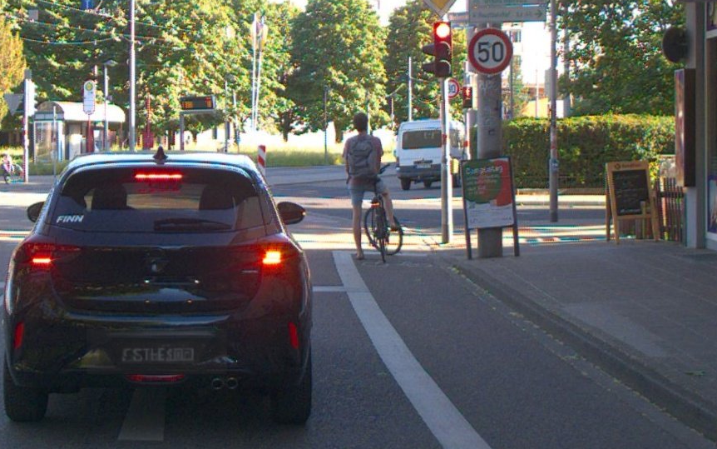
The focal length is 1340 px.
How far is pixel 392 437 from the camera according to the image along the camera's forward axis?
7115 millimetres

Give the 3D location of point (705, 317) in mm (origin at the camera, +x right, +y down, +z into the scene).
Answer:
(2681, 678, 10864)

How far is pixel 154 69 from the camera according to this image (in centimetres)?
7543

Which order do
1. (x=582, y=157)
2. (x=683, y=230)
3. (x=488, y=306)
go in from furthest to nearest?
1. (x=582, y=157)
2. (x=683, y=230)
3. (x=488, y=306)

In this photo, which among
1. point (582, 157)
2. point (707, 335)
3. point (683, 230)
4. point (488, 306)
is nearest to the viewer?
point (707, 335)

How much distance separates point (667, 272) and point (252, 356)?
8.22m

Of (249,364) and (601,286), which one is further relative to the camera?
(601,286)

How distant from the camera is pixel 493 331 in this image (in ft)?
36.6

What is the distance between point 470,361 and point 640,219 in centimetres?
1138

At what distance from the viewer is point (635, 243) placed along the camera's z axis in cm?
1839

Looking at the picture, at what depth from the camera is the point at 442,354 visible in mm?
9964

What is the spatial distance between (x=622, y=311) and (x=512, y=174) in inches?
1037

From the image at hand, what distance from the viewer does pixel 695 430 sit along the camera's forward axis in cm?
767

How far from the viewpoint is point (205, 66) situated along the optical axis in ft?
253

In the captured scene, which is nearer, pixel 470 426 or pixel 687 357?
pixel 470 426

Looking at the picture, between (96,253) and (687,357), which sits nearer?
(96,253)

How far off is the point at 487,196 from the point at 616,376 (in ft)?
90.1

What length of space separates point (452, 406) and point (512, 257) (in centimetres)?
952

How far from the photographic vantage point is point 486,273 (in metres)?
15.1

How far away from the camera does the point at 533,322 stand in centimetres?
1179

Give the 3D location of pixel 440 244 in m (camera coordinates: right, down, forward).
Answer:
(1.22, 0.28, 20.72)

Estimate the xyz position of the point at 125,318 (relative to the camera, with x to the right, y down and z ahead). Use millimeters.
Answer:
(-1209, 466, 6933)

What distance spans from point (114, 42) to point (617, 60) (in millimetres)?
39172
